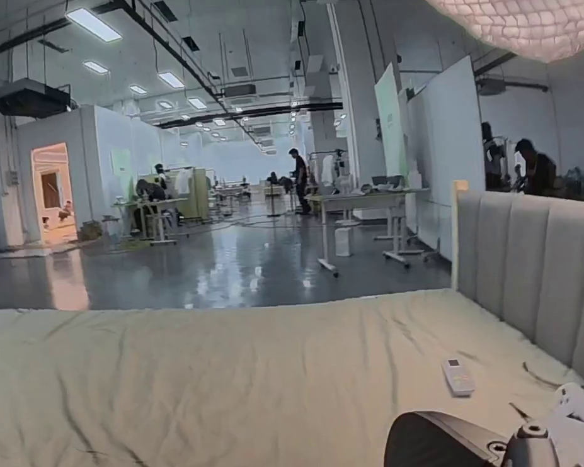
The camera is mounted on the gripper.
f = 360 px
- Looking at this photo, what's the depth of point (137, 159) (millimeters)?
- Somewhere near 7723 millimeters.
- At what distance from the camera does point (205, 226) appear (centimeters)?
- It's about 743.4 centimeters away.
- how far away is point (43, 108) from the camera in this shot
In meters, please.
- It's roughly 6.176 meters from the lens.
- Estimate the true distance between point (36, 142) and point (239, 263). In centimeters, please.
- They're about 621.6 centimeters apart.
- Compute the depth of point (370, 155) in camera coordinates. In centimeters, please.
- Approximately 623.4 centimeters.
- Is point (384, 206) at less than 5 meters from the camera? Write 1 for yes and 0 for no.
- 1
